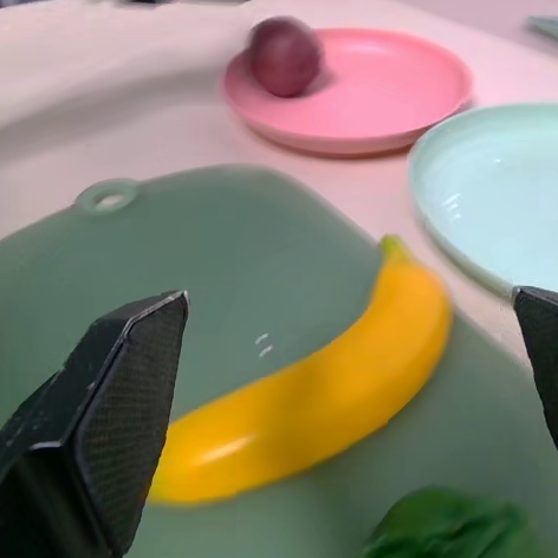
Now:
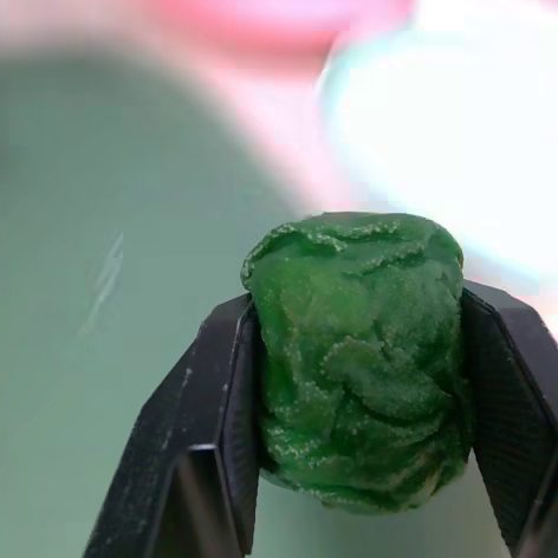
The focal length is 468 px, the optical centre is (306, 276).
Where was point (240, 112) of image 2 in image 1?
[325, 188]
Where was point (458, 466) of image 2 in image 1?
on the gripper
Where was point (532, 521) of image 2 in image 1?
on the gripper
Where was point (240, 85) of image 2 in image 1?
[321, 166]
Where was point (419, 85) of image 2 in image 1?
[476, 141]
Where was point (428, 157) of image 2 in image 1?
[497, 200]
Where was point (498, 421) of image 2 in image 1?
on the gripper
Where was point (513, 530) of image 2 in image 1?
on the gripper
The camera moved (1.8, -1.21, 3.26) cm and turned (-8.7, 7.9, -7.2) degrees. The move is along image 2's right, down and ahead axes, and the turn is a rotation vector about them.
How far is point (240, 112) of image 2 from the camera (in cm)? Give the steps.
Same point in image 1: (325, 188)
Lens distortion: small
Without the rotation = (325, 188) rotated by (8.7, -7.9, 7.2) degrees = (276, 111)
Parallax in x = 276 − 240 = 36 px
Pixels from centre = 276 − 306 = -30 px
Depth = (focal length × move right − pixels from centre × move ahead) / parallax = (468 × 1.8 − (-30) × 3.26) / 36 = (842.4 − (-97.8)) / 36 = 940.2 / 36 = 26.1 cm
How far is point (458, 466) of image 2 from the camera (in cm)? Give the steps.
Same point in image 1: it moves with the camera, so can't triangulate
Estimated depth ≈ 8.0 cm
